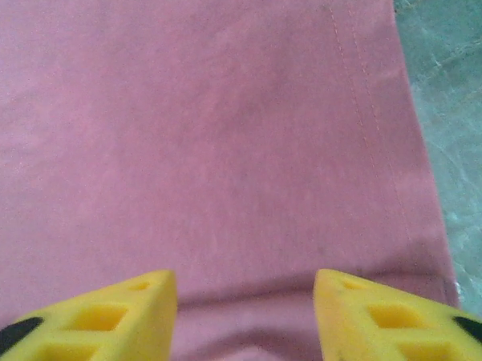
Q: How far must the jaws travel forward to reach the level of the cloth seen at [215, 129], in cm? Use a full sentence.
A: The along-axis distance from the fingertips to the cloth seen at [215, 129] works out to 6.7 centimeters.
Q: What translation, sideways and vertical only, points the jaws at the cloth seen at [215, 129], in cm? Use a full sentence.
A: The in-plane displacement between the gripper axis and the cloth seen at [215, 129] amounts to 1.4 centimeters left and 2.5 centimeters up.
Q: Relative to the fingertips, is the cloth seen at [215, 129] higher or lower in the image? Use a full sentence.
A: The cloth seen at [215, 129] is higher in the image.
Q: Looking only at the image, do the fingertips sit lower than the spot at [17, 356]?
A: No.
